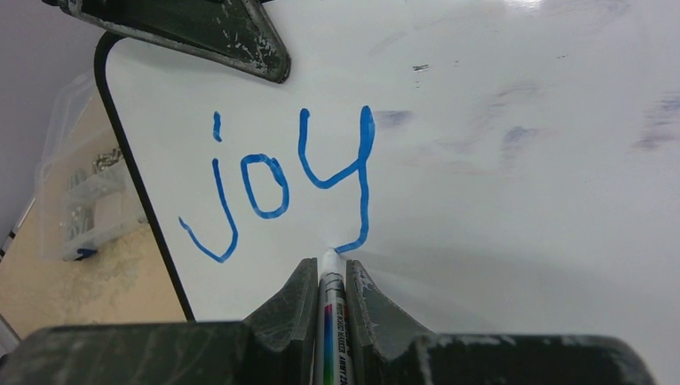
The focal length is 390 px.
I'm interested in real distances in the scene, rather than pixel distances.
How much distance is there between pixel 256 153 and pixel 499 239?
4.31 inches

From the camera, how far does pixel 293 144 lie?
169 millimetres

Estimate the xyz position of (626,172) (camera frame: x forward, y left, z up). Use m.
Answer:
(0.132, -0.098, 0.007)

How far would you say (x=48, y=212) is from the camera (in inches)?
18.11

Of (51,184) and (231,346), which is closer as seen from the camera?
(231,346)

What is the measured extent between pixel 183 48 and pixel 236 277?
0.366 ft

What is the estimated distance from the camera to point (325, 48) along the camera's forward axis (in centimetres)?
15.3

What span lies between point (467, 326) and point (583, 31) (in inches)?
4.57

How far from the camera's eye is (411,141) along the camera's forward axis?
15.5cm

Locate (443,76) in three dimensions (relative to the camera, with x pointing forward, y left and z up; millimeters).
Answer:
(145, -38, 43)

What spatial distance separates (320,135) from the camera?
165 millimetres

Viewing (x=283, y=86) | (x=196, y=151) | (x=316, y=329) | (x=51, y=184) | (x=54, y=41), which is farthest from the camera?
(x=54, y=41)

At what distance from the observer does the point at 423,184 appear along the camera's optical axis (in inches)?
6.19

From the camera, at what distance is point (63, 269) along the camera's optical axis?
18.28 inches

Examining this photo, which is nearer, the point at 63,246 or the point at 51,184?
the point at 63,246

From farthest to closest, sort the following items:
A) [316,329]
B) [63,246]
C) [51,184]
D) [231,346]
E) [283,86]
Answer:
[51,184] > [63,246] > [283,86] > [316,329] > [231,346]

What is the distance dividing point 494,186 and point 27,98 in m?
0.646

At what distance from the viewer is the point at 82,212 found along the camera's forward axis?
0.458 m

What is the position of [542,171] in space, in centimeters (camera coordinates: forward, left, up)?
(14.1, -7.4, 0.8)

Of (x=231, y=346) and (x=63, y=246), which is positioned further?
(x=63, y=246)

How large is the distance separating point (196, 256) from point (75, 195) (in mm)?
344

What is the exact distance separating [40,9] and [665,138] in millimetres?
680

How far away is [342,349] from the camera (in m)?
0.096
